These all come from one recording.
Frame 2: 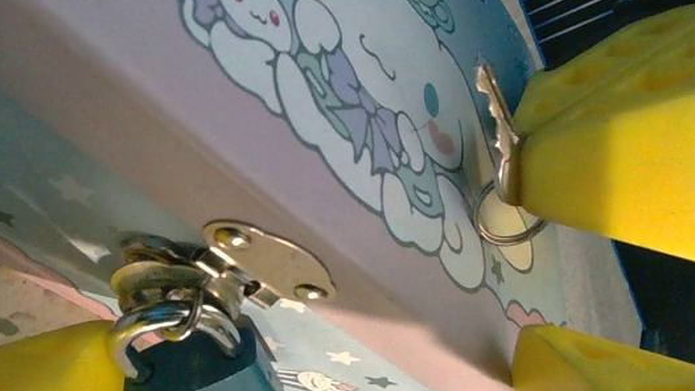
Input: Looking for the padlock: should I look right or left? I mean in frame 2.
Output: left
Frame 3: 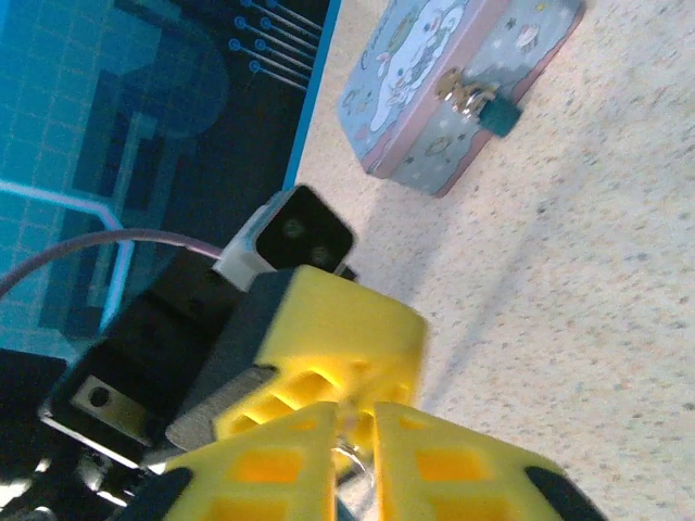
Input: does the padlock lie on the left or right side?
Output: right
